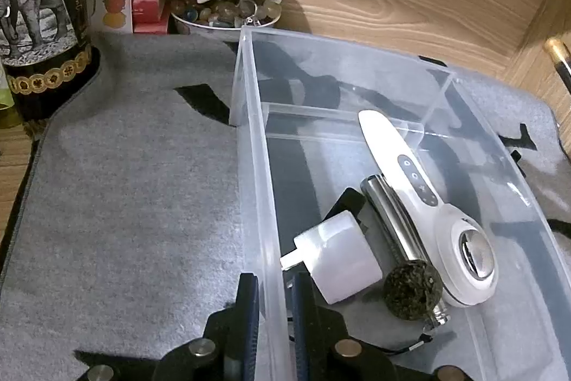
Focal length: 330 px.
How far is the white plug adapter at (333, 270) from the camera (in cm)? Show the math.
Physical size ≈ 3.6 cm
Endpoints: (311, 228), (348, 297)
Apparent size = sqrt((348 - 311)^2 + (297 - 228)^2) = 78 px
Depth = focal length * physical size / apparent size = 330 * 3.6 / 78 = 15.2 cm
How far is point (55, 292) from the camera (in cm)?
14.2
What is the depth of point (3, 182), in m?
0.182
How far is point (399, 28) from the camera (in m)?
0.384
